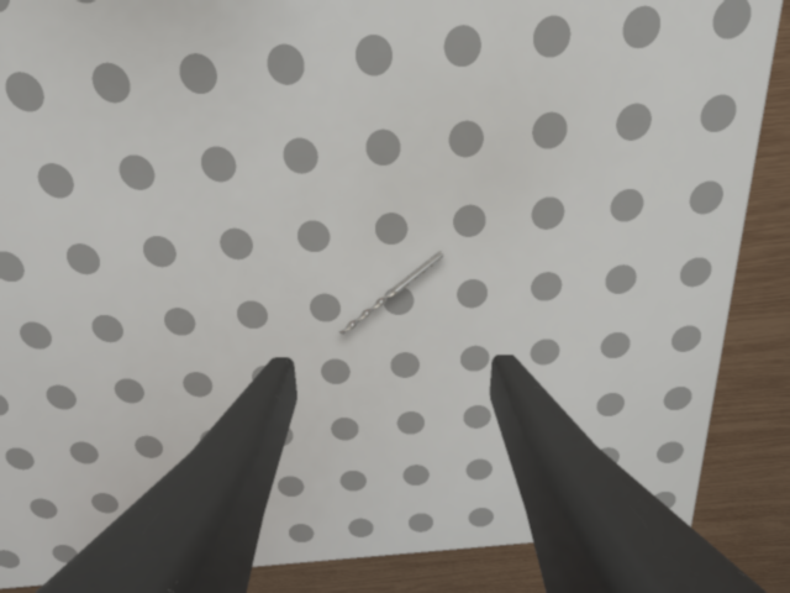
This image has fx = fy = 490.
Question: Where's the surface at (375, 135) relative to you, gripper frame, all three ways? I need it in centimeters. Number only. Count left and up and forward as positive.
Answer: +0.7, +6.7, +8.8

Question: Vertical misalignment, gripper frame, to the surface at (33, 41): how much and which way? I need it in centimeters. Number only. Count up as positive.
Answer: +10.3

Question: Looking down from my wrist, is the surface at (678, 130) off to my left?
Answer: No

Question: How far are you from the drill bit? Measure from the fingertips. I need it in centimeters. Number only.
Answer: 8.4

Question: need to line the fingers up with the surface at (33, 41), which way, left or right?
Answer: left

